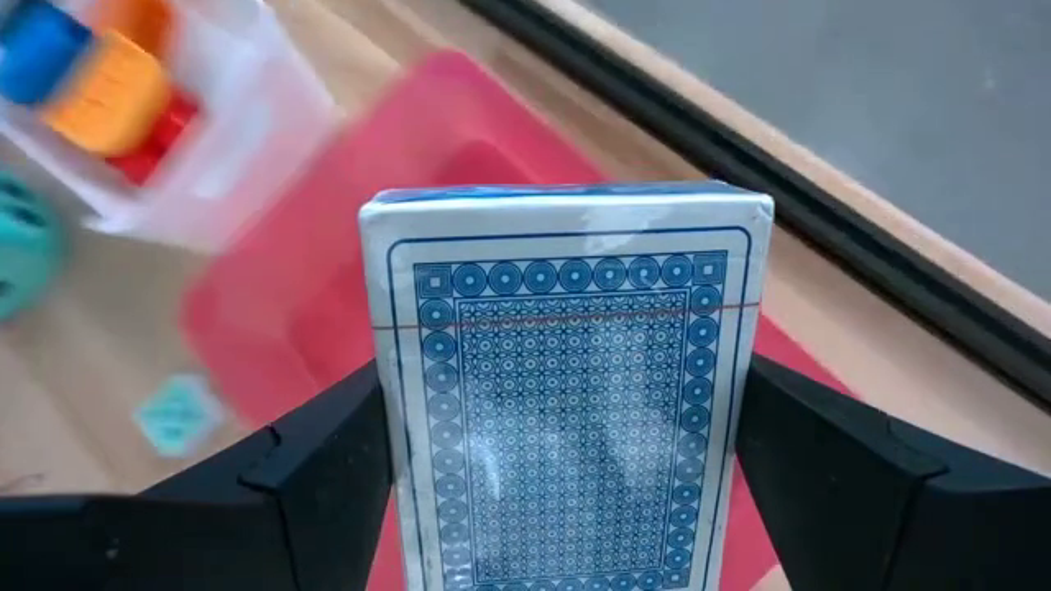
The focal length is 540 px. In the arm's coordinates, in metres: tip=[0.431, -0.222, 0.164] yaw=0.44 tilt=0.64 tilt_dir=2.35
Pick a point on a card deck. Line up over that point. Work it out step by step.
Card deck: pixel (567, 386)
Where the gripper would land: (575, 382)
Gap right in the image ≈ 0.001 m
Gap up in the image ≈ -0.002 m
Image right, in the arm's axes = (cos(yaw), sin(yaw)) = (cos(0.44), sin(0.44)) = (0.905, 0.426)
Image up, in the arm's axes = (-sin(yaw), cos(yaw)) = (-0.426, 0.905)
Move = gap right × image right + gap up × image up = 0.001 × (0.905, 0.426) + (-0.002) × (-0.426, 0.905) = (0.002, -0.001) m
Goal = tip + move = (0.431, -0.222) + (0.002, -0.001) = (0.433, -0.223) m
Length of the move = √(0.002² + (-0.001)²) = 0.002 m
Lined up before the move (within 0.02 m)? 0.002 < 0.02, so yes
